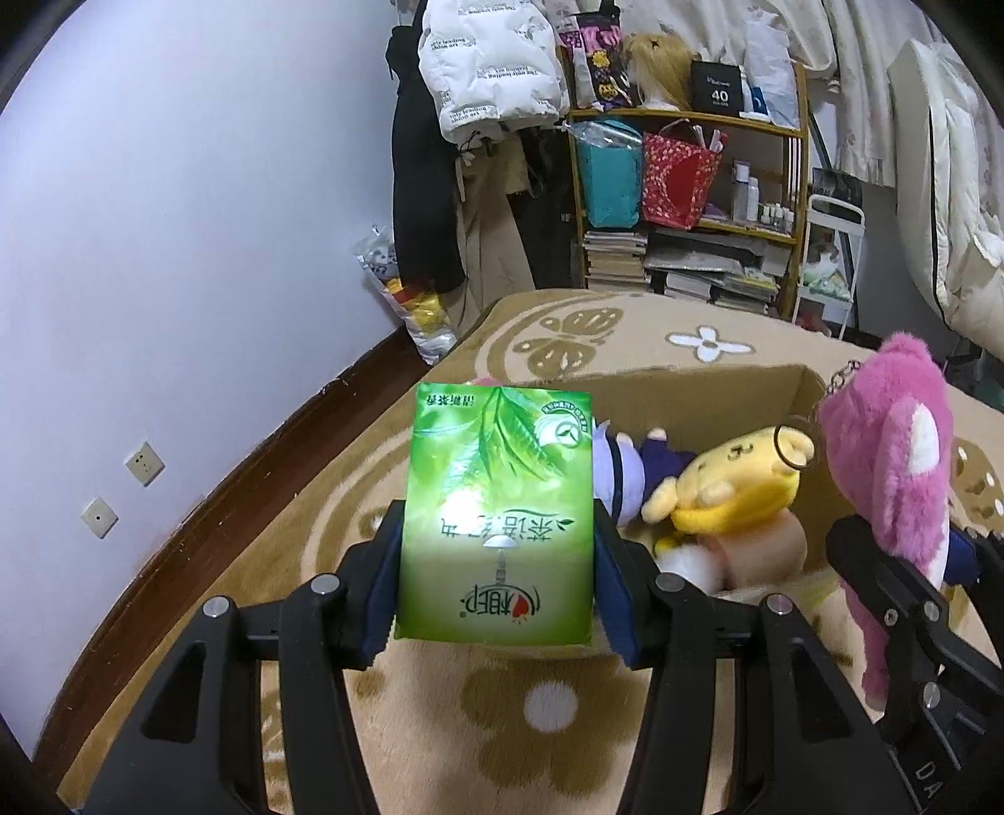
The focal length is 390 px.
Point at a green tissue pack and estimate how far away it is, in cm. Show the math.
Position in the image: (499, 521)
Edges: (404, 509), (593, 522)
Size in pixels = sqrt((593 - 404)^2 + (522 - 509)^2) = 189 px
Real size: about 5.0 cm
Distance from the camera = focal length * real size / size in pixels = 390 * 5.0 / 189 = 10.3 cm
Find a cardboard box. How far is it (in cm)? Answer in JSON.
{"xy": [703, 383], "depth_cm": 22.8}
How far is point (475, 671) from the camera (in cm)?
20.8
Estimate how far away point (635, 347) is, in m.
0.453
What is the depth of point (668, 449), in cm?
25.2
